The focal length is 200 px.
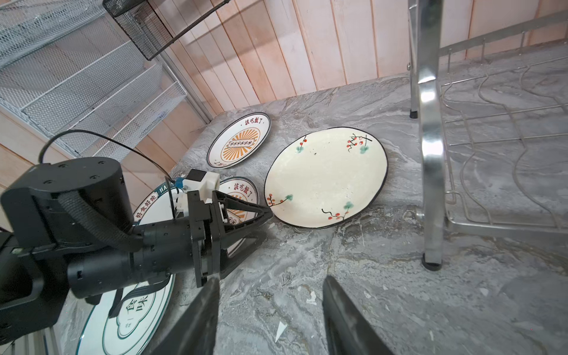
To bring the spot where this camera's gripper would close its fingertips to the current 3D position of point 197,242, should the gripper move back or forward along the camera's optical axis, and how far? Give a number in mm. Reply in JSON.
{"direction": "forward", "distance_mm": 96}

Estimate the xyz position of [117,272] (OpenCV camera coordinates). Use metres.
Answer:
(-0.142, 0.086, 0.186)

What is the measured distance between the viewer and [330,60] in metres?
0.467

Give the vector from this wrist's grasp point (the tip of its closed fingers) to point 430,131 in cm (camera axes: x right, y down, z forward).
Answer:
(10.4, -7.6, 3.2)

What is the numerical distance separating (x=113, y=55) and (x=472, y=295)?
0.748 meters

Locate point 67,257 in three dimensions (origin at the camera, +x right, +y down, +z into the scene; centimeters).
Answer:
(-17.8, 6.9, 17.4)

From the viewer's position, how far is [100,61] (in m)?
0.473

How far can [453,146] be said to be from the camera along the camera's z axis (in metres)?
0.264

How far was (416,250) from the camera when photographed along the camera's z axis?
0.212 metres

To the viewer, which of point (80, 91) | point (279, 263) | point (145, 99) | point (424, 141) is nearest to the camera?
point (424, 141)

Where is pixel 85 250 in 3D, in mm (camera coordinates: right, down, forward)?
(-155, 60, 167)

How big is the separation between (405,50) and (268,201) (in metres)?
0.388

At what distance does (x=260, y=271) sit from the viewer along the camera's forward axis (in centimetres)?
28.3

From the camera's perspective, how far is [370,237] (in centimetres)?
24.2

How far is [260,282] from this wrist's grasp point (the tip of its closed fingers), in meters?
0.198

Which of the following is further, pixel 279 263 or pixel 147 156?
pixel 147 156

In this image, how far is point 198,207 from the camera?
21.4 cm

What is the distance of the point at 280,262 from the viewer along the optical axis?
0.911 feet

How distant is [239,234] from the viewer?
0.719ft

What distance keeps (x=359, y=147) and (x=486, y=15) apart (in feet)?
0.912

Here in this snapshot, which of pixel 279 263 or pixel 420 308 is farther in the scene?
pixel 279 263

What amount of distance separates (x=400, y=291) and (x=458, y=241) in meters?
0.077

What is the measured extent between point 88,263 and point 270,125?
15.76 inches

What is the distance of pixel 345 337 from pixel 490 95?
39.7cm

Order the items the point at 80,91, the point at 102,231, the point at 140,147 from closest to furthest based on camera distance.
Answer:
the point at 102,231, the point at 80,91, the point at 140,147

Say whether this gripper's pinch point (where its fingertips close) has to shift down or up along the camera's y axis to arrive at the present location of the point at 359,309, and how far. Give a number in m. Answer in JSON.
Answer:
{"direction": "down", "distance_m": 0.080}
